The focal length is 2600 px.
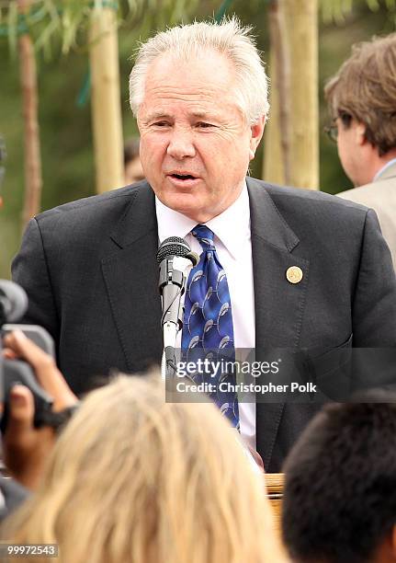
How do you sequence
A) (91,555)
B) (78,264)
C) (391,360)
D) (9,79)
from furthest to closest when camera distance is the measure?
(9,79) → (78,264) → (391,360) → (91,555)

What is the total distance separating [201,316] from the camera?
23.8 feet

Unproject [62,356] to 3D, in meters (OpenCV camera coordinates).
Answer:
(-0.40, 0.22, 7.58)

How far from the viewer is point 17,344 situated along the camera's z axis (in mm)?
4664

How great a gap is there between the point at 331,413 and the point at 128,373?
9.33 ft

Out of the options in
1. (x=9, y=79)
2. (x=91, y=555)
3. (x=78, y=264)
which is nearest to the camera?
(x=91, y=555)

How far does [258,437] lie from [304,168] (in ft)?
13.4

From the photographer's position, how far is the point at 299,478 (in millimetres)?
4449

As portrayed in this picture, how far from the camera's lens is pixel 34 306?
7621 mm

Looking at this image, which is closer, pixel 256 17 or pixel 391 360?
pixel 391 360

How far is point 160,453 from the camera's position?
13.3 feet

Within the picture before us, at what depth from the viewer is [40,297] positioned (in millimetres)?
7656

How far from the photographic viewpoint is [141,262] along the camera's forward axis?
305 inches

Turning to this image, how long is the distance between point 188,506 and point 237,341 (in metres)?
3.51

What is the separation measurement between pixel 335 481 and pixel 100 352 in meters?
3.20

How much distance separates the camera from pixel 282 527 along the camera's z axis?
177 inches

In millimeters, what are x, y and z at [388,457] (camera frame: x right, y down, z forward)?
(326, 302, 4457)

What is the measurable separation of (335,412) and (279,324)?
2.94 meters

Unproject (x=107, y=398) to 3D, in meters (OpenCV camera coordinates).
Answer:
(-0.15, 0.19, 4.21)

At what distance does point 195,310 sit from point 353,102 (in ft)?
9.64

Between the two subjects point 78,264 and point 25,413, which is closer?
point 25,413

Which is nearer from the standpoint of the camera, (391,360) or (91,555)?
(91,555)

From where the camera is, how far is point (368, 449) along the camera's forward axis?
448 centimetres
